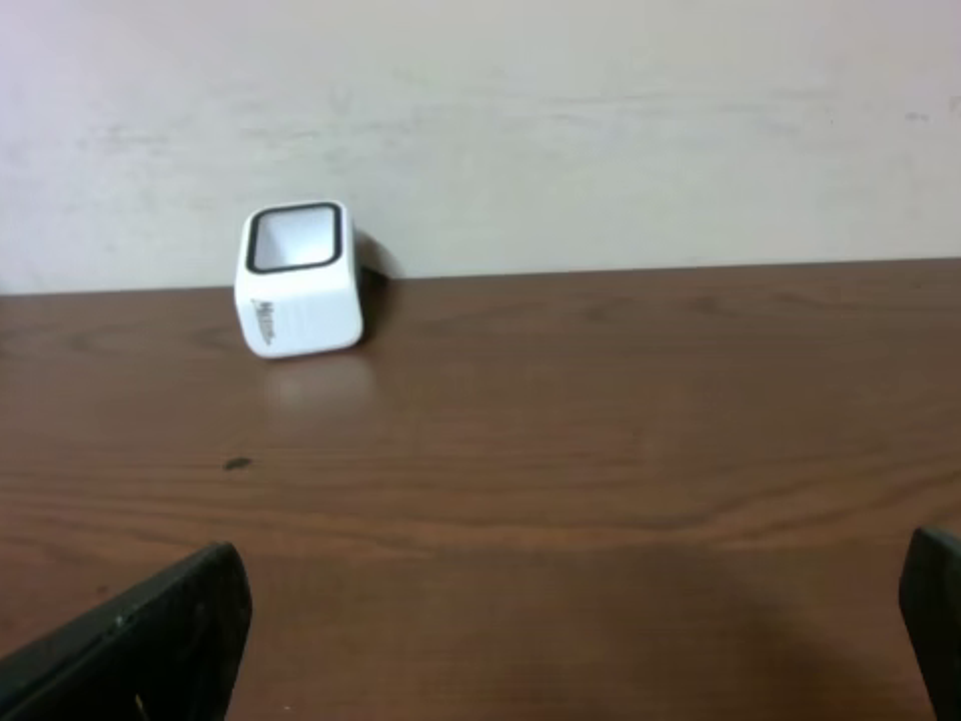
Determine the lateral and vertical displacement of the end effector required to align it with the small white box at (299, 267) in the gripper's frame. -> left 19.8 cm, down 6.7 cm
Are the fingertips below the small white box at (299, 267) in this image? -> yes
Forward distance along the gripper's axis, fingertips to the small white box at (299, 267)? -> 39.2 cm
